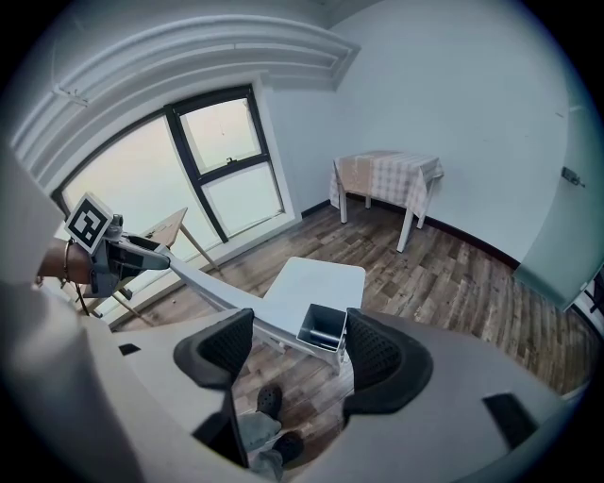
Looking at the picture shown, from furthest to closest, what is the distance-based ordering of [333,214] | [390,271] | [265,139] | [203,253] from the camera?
[333,214] > [265,139] > [203,253] > [390,271]

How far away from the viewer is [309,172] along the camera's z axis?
1.706 metres

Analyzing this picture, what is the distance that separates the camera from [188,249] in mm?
1591

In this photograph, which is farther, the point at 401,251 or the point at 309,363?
the point at 401,251

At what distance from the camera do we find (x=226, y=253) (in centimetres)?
156.0

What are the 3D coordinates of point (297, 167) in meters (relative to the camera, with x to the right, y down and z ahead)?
(-0.032, -0.877, 1.599)

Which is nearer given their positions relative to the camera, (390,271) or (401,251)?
(390,271)

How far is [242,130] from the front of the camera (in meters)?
1.346

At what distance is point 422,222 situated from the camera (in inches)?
50.47

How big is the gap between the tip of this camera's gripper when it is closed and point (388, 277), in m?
1.146

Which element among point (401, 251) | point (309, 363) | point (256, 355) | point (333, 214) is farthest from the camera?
point (333, 214)

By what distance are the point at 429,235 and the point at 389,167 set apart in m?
0.937

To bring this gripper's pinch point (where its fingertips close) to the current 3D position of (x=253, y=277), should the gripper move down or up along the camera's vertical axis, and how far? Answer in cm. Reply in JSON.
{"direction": "down", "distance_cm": 29.3}

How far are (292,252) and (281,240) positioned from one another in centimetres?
27.9

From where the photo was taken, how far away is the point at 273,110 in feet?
3.730

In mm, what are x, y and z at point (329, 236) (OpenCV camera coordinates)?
(320, -51, 1544)

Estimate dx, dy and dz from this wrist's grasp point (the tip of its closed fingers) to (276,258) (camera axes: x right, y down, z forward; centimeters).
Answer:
(-24.2, 12.1, 133.7)

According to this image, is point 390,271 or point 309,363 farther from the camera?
point 390,271

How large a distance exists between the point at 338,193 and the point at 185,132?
1740 millimetres

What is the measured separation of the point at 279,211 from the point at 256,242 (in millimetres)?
626

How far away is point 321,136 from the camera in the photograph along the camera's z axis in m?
1.569

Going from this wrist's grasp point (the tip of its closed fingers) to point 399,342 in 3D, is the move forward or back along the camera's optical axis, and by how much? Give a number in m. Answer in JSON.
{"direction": "back", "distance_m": 0.062}

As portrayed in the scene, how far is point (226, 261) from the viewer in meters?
1.575

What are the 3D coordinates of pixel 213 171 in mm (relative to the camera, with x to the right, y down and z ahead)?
(-955, -770, 1352)

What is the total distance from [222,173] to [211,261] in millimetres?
986

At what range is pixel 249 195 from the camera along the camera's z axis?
1732 millimetres

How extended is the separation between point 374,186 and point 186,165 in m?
1.804
